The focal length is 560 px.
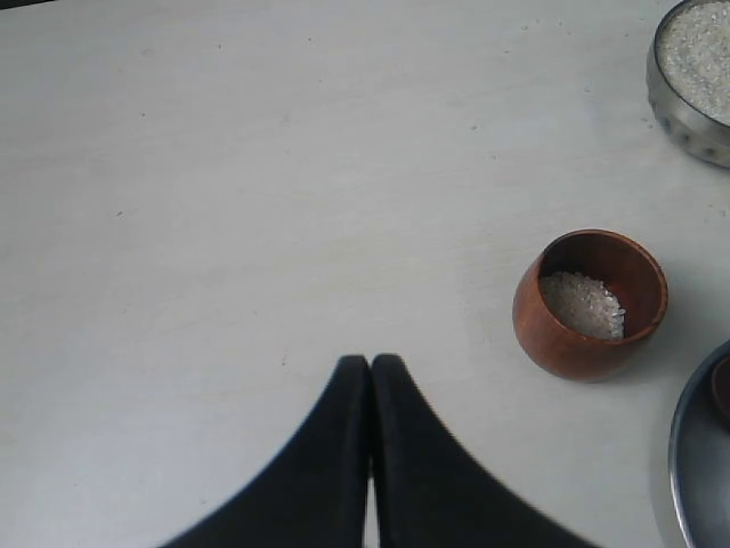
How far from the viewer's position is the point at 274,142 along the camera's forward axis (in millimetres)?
463

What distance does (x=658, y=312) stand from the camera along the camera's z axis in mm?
287

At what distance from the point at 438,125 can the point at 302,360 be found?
8.60 inches

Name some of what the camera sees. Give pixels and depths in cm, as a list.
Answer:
- little rice [583,305]: 34.8 cm
- bowl [689,83]: 38.5 cm

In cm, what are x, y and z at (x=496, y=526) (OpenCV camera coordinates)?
(1.4, 3.0, 6.1)

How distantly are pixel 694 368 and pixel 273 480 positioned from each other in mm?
354

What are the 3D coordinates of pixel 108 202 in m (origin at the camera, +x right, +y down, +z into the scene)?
(-0.201, -0.036, 0.447)

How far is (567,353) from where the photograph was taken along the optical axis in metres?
0.30

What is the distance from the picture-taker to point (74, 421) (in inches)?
14.45

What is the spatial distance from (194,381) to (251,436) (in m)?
0.06

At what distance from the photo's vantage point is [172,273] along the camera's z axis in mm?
412

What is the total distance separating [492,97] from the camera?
0.47m

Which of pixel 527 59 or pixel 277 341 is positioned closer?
pixel 277 341

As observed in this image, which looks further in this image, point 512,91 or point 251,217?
point 512,91

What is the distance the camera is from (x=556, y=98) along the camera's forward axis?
45.9 cm

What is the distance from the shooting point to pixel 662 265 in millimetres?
383

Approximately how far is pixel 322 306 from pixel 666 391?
223mm

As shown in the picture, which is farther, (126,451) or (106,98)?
(106,98)
